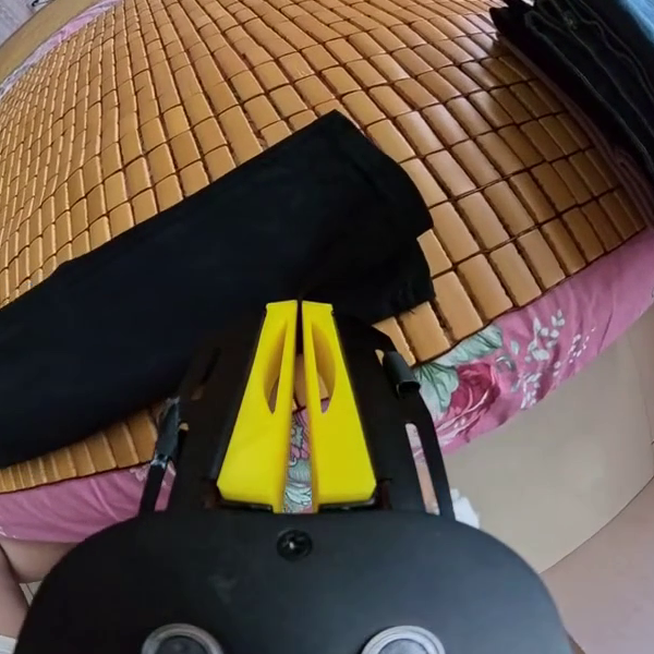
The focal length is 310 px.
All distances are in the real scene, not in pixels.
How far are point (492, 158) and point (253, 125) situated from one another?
7.52 inches

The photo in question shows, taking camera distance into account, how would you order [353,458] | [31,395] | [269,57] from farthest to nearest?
[269,57] → [31,395] → [353,458]

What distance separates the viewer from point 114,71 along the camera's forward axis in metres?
0.26

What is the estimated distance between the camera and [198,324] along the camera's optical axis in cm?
18.9

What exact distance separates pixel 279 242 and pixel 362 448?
0.15 meters

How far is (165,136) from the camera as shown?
8.68 inches

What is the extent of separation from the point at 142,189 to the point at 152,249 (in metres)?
0.07

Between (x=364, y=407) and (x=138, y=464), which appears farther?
(x=138, y=464)

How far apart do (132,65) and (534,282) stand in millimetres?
500

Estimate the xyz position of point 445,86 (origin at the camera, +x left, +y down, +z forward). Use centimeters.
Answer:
(-10.8, -20.2, 20.4)

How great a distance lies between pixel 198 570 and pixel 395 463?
0.05 metres

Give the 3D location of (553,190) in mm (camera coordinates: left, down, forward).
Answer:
(-176, -99, 184)

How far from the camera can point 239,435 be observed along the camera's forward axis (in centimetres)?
6.9

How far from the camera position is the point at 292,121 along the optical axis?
20.9 centimetres

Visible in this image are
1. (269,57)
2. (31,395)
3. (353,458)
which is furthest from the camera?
(269,57)

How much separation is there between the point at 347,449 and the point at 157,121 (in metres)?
0.32

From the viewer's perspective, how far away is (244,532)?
1.85 inches

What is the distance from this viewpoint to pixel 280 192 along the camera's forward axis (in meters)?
0.20

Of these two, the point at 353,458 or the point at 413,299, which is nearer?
the point at 353,458

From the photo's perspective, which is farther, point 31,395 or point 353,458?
point 31,395

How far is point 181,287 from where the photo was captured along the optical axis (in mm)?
190

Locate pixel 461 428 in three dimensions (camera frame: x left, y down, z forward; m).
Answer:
(-0.095, 0.072, 0.200)

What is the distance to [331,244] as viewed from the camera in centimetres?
19.2
